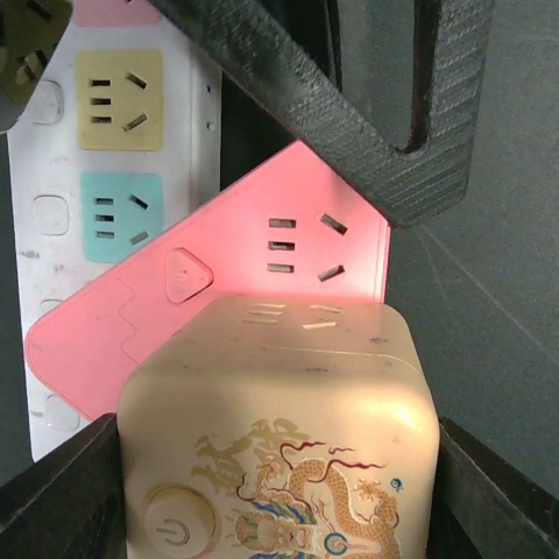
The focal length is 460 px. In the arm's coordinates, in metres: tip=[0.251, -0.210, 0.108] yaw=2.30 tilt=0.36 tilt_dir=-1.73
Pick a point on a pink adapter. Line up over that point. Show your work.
Pink adapter: at (290, 232)
Where the gripper would land: (275, 440)
Error right in the picture ~ -0.004 m
Error up in the picture ~ 0.042 m
Picture right, in the arm's axes = (cos(yaw), sin(yaw)) = (cos(2.30), sin(2.30)) = (-0.666, 0.746)
Picture up, in the arm's axes = (-sin(yaw), cos(yaw)) = (-0.746, -0.666)
Move = error right * picture right + error up * picture up = -0.004 * (-0.666, 0.746) + 0.042 * (-0.746, -0.666) = (-0.029, -0.031) m
Goal = tip + move = (0.251, -0.210) + (-0.029, -0.031) = (0.222, -0.241) m
Distance to move = sqrt((-0.029)**2 + (-0.031)**2) = 0.042 m
Lined up to begin with (within 0.02 m)? 0.042 >= 0.02, so no
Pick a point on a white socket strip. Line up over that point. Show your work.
White socket strip: at (50, 162)
Where the gripper would land: (275, 440)
Error right in the picture ~ -0.103 m
Error up in the picture ~ 0.065 m
Picture right, in the arm's axes = (cos(yaw), sin(yaw)) = (cos(2.30), sin(2.30)) = (-0.666, 0.746)
Picture up, in the arm's axes = (-sin(yaw), cos(yaw)) = (-0.746, -0.666)
Move = error right * picture right + error up * picture up = -0.103 * (-0.666, 0.746) + 0.065 * (-0.746, -0.666) = (0.020, -0.120) m
Goal = tip + move = (0.251, -0.210) + (0.020, -0.120) = (0.271, -0.330) m
Distance to move = sqrt(0.020**2 + (-0.120)**2) = 0.122 m
Lined up to begin with (within 0.02 m)? 0.122 >= 0.02, so no
